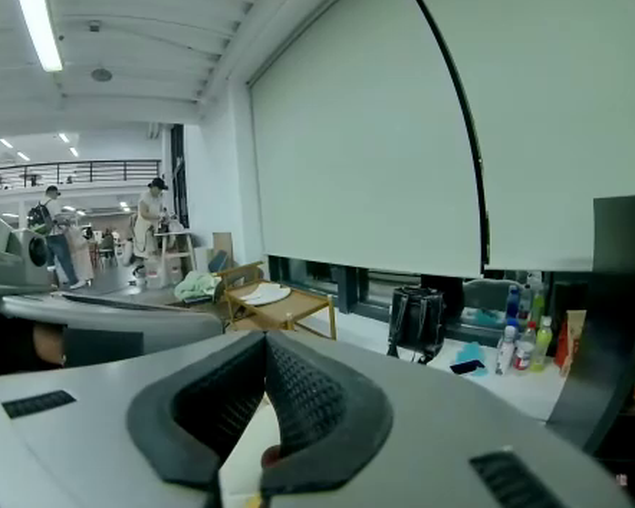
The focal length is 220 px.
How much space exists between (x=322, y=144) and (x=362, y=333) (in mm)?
1165

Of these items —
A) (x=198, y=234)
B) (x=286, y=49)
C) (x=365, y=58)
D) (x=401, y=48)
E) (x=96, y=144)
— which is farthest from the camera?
(x=96, y=144)

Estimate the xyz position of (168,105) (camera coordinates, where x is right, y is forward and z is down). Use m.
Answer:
(-1.876, 1.993, -1.933)

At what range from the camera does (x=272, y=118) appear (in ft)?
5.232

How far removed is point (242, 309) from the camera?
1.476m

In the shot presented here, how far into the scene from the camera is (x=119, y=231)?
14.755 feet

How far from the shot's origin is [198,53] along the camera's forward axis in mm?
1372

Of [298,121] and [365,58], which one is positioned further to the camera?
[298,121]

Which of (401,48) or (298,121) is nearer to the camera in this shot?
(401,48)

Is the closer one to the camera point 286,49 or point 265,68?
point 286,49

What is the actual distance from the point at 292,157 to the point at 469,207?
1191mm

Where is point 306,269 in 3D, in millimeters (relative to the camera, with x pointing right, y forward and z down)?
(-113, 2384, 165)

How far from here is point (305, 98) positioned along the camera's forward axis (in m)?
1.304

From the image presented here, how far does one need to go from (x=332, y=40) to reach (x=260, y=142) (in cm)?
105.0

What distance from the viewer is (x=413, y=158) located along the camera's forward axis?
95.6 centimetres

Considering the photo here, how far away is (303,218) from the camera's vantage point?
5.125ft

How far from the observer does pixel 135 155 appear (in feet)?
15.286

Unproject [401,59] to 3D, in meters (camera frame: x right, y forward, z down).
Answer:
(0.471, 0.826, -0.923)

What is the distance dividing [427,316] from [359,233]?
554 mm

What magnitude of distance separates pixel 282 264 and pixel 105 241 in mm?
4548

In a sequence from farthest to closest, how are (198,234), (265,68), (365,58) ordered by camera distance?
(198,234) → (265,68) → (365,58)

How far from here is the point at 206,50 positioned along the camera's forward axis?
1371mm

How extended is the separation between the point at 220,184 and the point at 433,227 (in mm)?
2025
